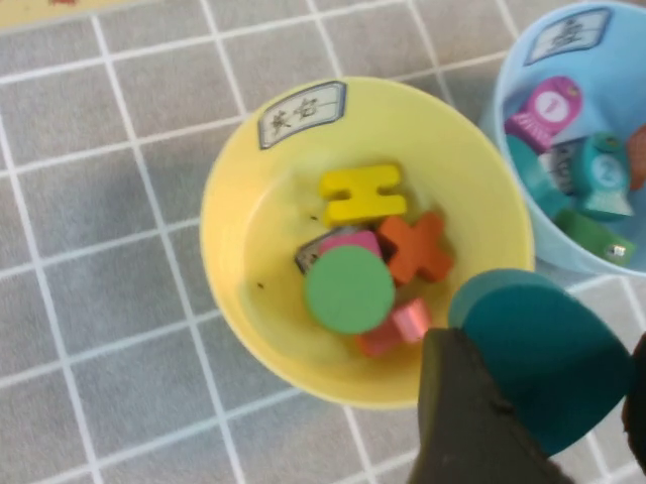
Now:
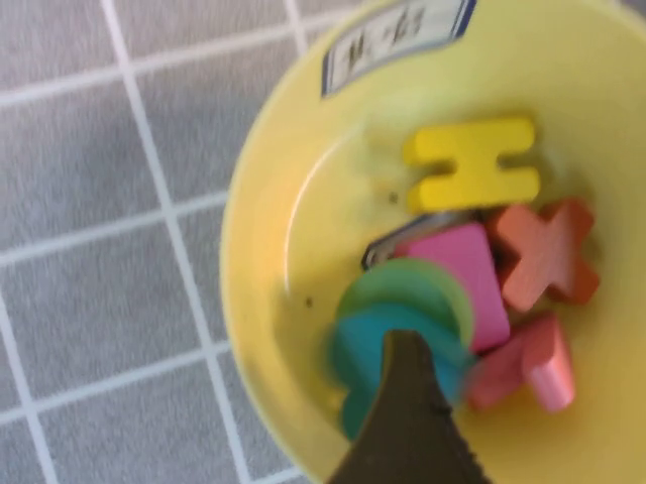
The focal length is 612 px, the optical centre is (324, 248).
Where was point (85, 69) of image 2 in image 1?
[108, 142]
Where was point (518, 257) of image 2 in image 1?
[397, 250]
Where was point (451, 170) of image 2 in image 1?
[348, 197]
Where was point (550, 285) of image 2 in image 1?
[419, 268]
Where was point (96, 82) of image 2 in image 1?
[115, 150]
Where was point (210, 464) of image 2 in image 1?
[193, 400]
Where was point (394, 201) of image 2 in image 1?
[314, 219]
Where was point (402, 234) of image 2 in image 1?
[319, 239]
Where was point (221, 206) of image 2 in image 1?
[197, 224]
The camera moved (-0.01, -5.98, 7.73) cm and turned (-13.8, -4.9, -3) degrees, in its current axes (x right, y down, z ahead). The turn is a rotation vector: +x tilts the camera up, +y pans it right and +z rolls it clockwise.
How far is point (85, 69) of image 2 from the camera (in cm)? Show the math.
Match in image 1: (108, 142)
Lens distortion: small
Corrected for the turn = (108, 142) rotated by (13.8, 4.9, 3) degrees = (162, -25)
Parallax in y = -25 − 69 = -94 px
Pixels from centre = -25 − 248 = -273 px
Depth = (focal length × move down − pixels from centre × move ahead) / parallax = (612 × (-5.98) − (-273) × 7.73) / (-94) = (-3659.76 − (-2110.29)) / (-94) = -1549.47 / (-94) = 16.5 cm
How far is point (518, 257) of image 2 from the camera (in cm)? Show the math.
Match in image 1: (397, 250)
Lens distortion: small
Corrected for the turn = (397, 250) rotated by (13.8, 4.9, 3) degrees = (458, 104)
Parallax in y = 104 − 257 = -153 px
Pixels from centre = 104 − 248 = -144 px
Depth = (focal length × move down − pixels from centre × move ahead) / parallax = (612 × (-5.98) − (-144) × 7.73) / (-153) = (-3659.76 − (-1113.12)) / (-153) = -2546.64 / (-153) = 16.6 cm
